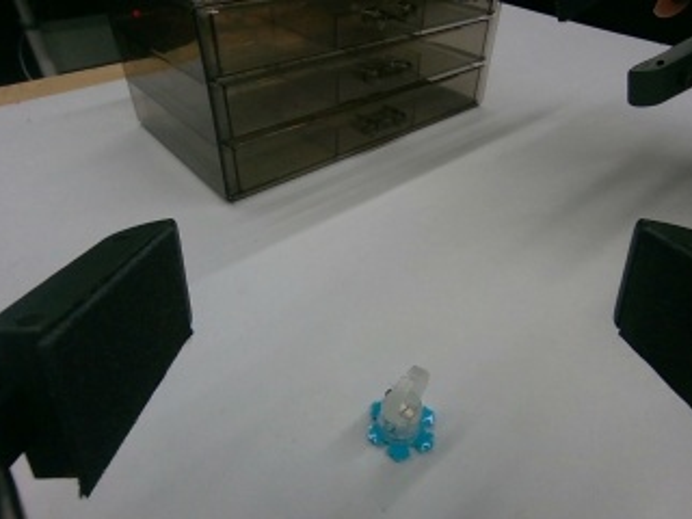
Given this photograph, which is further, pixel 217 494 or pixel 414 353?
pixel 414 353

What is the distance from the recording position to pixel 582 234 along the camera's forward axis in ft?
0.860

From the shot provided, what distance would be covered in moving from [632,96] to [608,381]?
0.129 meters

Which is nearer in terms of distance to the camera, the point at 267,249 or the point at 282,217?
the point at 267,249

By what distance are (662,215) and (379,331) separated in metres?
0.203

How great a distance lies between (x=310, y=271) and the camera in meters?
0.237

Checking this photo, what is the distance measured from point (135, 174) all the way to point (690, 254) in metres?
0.304

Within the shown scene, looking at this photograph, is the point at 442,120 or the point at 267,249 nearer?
the point at 267,249

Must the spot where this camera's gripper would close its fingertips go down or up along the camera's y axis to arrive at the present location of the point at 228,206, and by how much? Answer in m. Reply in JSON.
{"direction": "up", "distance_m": 0.033}

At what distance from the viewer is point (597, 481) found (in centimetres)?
15.6

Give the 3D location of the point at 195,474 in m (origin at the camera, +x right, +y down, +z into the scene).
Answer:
(-0.050, 0.072, 0.159)

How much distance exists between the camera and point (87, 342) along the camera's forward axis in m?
0.066

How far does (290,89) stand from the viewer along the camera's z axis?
0.864 feet

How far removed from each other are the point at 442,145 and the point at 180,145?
0.586ft

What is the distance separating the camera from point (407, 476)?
0.158 metres

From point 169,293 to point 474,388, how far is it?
136 mm

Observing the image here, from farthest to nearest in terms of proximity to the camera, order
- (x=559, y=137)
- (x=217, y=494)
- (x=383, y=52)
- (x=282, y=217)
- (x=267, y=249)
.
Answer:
1. (x=559, y=137)
2. (x=383, y=52)
3. (x=282, y=217)
4. (x=267, y=249)
5. (x=217, y=494)

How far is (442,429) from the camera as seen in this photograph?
0.171 m

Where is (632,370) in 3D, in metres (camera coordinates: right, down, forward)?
(0.121, 0.047, 0.191)

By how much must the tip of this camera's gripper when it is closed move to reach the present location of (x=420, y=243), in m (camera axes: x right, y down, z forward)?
(0.025, -0.011, 0.144)

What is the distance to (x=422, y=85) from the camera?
0.331 m

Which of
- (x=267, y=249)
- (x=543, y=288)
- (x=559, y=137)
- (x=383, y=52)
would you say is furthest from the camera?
(x=559, y=137)

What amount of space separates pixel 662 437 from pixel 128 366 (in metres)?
0.185

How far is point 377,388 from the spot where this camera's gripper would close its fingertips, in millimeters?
89

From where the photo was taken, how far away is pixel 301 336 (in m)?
0.204

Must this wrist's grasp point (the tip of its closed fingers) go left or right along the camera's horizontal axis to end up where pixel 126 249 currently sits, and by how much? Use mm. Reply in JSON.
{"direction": "left", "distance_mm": 53}

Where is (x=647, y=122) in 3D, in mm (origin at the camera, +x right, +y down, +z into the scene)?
(257, -117, 384)
